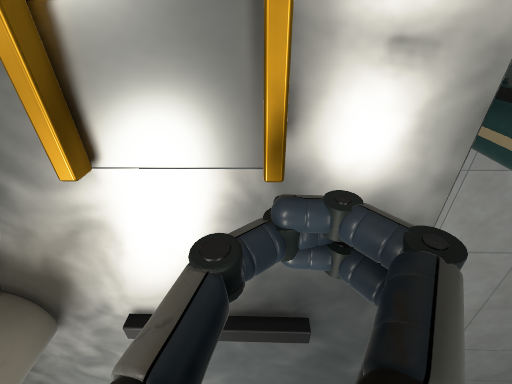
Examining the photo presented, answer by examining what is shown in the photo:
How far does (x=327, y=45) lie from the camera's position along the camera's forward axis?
0.408 feet

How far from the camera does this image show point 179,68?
106 mm

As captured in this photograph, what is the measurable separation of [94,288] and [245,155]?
209 mm

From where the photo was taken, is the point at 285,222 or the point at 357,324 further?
the point at 357,324

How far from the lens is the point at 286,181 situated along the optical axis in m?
0.166

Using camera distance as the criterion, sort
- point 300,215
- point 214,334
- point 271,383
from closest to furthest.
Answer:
1. point 214,334
2. point 300,215
3. point 271,383

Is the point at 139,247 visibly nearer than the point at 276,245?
No

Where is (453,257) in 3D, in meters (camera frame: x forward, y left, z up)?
(0.063, -0.050, -0.016)

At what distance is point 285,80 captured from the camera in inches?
3.73

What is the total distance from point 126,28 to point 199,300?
10.6 cm

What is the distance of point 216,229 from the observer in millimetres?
190

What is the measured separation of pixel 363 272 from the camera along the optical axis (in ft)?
0.283

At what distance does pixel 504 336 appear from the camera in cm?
177.8

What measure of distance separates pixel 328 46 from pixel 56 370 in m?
0.467

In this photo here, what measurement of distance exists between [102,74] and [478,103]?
19.0 centimetres

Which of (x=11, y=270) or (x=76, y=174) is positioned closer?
(x=76, y=174)

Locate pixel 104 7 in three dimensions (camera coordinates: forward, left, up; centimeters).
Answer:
(9.6, 5.8, 7.1)

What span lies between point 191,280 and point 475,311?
2.268 metres

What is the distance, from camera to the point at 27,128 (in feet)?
0.499

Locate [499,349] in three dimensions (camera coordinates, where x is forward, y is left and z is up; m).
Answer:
(1.868, -1.815, -1.174)

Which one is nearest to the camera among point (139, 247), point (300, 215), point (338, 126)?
point (300, 215)

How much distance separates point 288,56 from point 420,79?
0.085m

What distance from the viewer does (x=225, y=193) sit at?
172 mm
